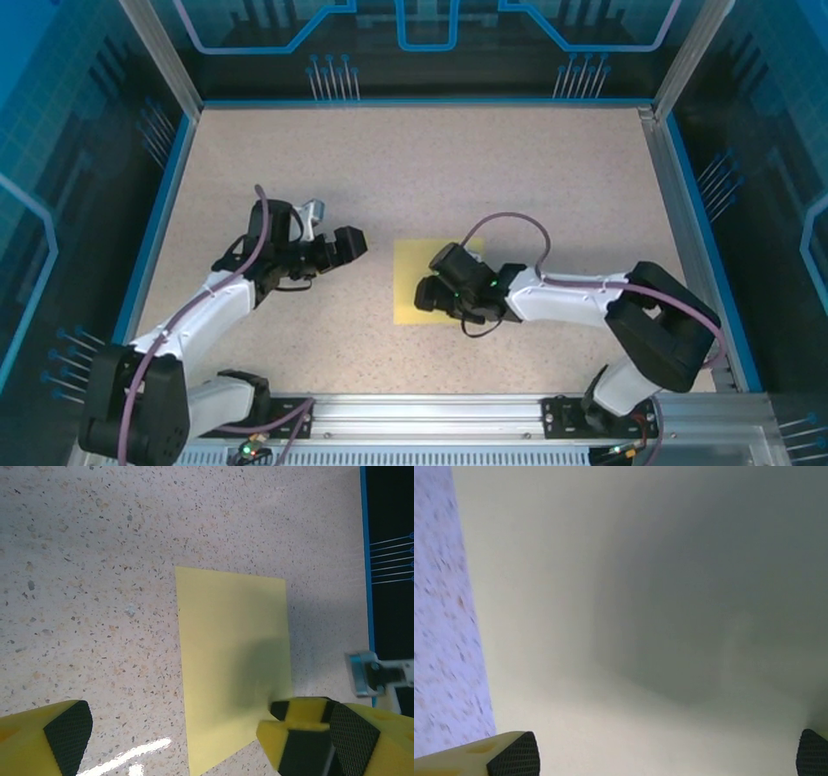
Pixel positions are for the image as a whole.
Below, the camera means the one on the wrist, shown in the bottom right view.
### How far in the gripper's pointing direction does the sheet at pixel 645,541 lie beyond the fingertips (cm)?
3.9 cm

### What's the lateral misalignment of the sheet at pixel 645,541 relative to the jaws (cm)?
0.7 cm to the left

